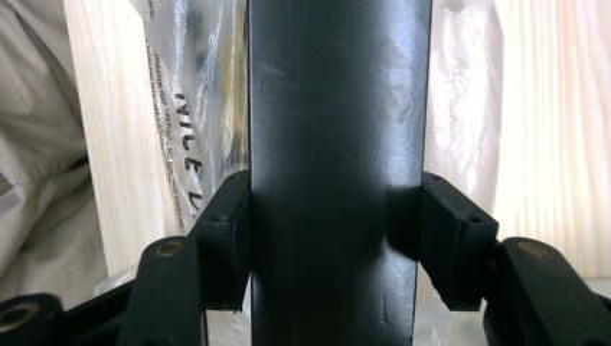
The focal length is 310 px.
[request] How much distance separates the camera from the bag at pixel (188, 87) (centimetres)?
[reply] Maybe 18.5 centimetres.
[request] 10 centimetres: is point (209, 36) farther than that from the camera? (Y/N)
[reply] Y.
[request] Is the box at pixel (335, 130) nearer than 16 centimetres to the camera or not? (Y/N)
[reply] Y.
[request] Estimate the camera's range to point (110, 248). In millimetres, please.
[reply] Close to 210 millimetres.
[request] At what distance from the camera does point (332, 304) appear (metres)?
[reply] That's 0.091 metres.
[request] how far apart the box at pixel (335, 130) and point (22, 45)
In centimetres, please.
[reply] Straight line: 23.5 centimetres.
